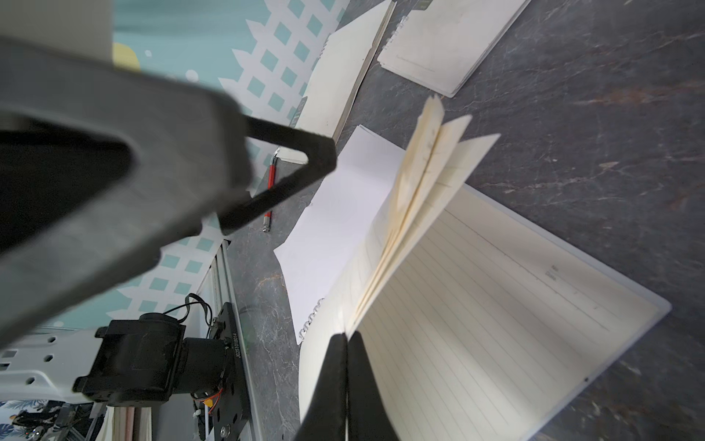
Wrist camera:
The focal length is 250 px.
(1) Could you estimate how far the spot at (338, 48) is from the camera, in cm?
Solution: 47.1 centimeters.
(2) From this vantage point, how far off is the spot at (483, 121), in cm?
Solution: 20.0 centimeters.
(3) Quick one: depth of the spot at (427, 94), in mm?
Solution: 259 millimeters.
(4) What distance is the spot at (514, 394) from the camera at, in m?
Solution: 0.130 meters.
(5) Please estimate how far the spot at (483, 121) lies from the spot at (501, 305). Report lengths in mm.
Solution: 133 millimeters.
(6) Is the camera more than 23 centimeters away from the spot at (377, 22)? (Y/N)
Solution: Y.
